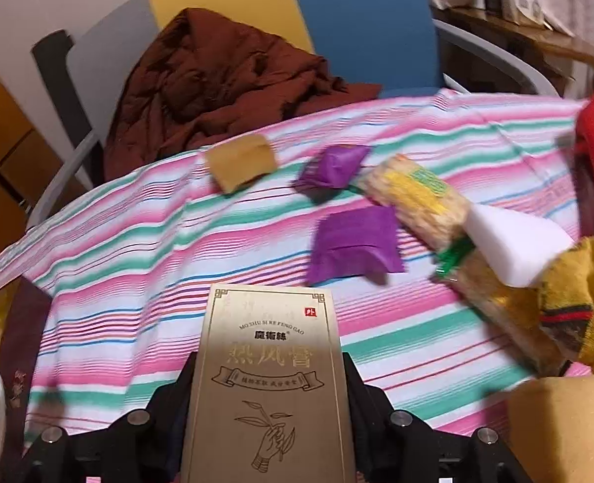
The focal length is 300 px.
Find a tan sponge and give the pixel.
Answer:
(566,442)

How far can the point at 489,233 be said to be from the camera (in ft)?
0.48

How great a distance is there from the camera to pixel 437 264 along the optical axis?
0.19 meters

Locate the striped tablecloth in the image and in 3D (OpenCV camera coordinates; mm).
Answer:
(131, 249), at (-170, 5, 282)

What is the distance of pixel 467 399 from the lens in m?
0.13

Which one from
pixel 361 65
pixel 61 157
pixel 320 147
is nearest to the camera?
pixel 320 147

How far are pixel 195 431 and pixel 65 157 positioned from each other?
165.0cm

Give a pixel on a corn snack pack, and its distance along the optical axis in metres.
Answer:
(417, 200), 0.207 metres

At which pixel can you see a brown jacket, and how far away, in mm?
(220, 81), 646 mm

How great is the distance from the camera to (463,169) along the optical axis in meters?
0.24

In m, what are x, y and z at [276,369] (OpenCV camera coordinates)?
(-0.006, 0.041, 0.092)

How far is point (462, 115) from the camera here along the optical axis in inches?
11.49

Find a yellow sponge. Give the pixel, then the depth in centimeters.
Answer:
(240,163), 26.9 centimeters

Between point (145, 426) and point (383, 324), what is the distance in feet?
0.47

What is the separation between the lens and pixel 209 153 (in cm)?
28.8

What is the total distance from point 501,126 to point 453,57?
64.4 centimetres

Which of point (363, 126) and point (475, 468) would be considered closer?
point (475, 468)

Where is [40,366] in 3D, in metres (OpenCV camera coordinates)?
(-0.271, 0.124, 0.215)

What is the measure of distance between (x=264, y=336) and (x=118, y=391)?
0.17 meters

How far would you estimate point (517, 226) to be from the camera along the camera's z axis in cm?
14.7

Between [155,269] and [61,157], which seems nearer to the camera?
[155,269]

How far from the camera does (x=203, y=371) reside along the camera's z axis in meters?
0.09

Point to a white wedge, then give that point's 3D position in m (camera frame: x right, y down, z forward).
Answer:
(511, 244), at (0.118, -0.002, 0.137)
